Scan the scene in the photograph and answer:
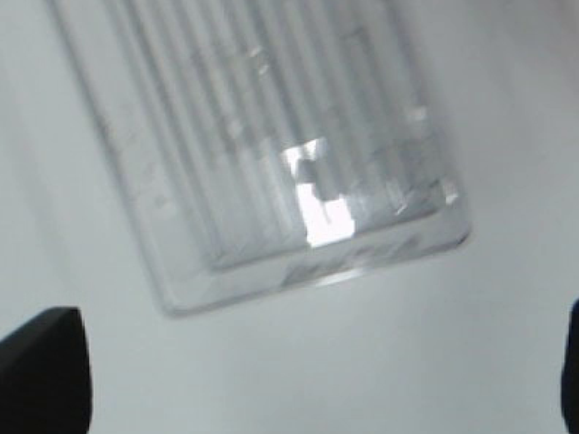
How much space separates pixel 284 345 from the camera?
0.352 m

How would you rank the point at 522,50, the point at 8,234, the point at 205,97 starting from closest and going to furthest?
the point at 522,50 → the point at 205,97 → the point at 8,234

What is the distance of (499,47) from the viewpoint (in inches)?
12.55

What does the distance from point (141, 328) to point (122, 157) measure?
8.4 cm

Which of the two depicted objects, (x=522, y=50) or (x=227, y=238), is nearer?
(x=522, y=50)

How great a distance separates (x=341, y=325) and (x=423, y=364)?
0.140ft

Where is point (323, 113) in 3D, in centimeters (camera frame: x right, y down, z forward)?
(1.6, -4.8, 33.2)

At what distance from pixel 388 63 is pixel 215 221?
4.34 inches

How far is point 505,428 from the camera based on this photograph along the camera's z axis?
34.3 cm

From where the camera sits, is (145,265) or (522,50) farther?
(145,265)

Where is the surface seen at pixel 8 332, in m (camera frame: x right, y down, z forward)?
(-0.138, 0.056, 0.371)

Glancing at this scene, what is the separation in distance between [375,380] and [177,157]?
0.465 feet

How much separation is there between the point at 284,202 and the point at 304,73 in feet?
0.201

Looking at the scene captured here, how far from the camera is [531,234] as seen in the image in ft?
1.077

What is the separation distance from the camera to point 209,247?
1.148ft

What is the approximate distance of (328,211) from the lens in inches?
13.36

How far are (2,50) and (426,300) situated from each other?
233 mm

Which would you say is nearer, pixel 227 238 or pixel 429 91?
pixel 429 91

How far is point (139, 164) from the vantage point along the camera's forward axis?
1.143 feet

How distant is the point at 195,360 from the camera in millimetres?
360

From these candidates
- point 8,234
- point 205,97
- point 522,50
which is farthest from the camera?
point 8,234

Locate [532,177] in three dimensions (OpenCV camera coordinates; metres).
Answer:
(0.111, -0.018, 0.325)

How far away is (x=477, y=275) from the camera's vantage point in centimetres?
33.4
